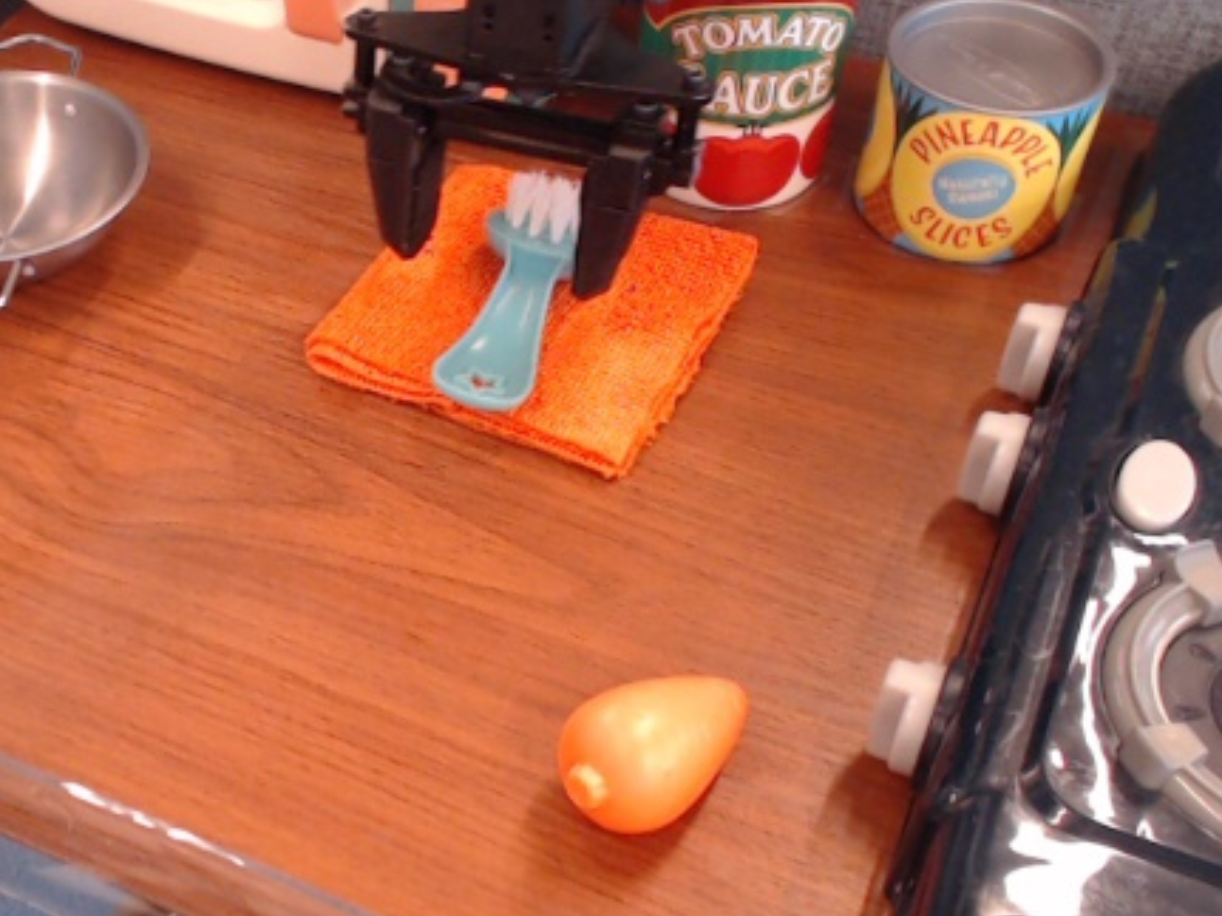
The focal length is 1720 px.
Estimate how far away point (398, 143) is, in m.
0.48
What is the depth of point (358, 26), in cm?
47.2
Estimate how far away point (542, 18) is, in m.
0.44
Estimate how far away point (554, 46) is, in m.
0.45
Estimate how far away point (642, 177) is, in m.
0.46
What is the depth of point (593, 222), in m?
0.47
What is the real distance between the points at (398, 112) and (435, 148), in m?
0.03
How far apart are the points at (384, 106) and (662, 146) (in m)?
0.08
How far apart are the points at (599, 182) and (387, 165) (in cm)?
6.1
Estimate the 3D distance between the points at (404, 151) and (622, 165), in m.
0.06
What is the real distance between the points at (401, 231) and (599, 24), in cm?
8.0
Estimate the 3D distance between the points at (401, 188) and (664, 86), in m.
0.08
